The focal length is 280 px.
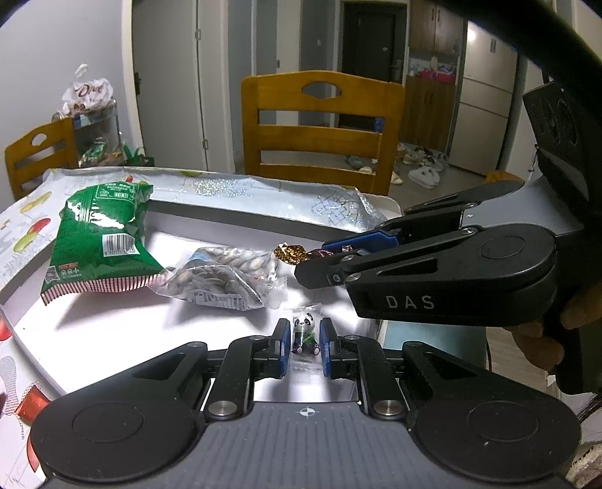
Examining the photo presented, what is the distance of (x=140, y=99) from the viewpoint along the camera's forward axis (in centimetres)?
205.2

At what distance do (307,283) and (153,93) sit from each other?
9.138ft

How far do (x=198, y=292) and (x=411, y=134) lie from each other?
11.444ft

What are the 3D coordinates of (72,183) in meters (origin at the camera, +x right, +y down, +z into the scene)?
(-0.469, -0.147, 0.396)

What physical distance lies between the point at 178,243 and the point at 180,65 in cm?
243.2

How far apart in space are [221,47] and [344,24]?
2153 millimetres

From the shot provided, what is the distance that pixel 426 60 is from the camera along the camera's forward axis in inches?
96.94

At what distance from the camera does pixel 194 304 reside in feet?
0.646

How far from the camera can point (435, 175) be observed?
2310 mm

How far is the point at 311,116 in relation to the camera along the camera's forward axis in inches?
123.13

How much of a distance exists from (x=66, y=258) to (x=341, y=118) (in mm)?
3778

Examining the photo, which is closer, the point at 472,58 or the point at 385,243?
the point at 385,243

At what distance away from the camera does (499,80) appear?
6.395 feet

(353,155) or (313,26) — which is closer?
(353,155)

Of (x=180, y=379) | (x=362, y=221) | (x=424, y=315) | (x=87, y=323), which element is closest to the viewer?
(x=180, y=379)

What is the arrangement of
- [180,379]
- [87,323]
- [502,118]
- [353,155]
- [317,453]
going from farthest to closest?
[502,118] > [353,155] > [87,323] > [180,379] > [317,453]

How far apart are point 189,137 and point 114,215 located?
250.5 cm

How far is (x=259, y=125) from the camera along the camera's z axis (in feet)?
2.267

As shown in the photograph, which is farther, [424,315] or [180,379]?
[424,315]

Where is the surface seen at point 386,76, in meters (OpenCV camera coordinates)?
(1.018, -2.383, 3.045)

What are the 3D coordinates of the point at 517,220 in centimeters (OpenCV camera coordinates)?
(8.8, -1.5, 9.4)

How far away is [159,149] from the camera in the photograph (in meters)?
2.377

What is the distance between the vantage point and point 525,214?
9.5 centimetres
